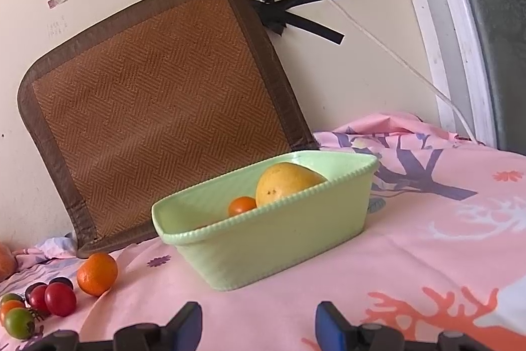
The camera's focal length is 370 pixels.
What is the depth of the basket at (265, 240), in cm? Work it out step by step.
Physical size ≈ 14.8 cm
Edge pixels: (178, 251), (373, 175)
Apparent size = √((373 - 178)² + (251 - 175)²) = 209 px
Distance = focal length · physical size / apparent size = 370 · 14.8 / 209 = 26.2 cm
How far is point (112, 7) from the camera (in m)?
0.468
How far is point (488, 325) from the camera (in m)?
0.149
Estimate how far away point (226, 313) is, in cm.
23.4
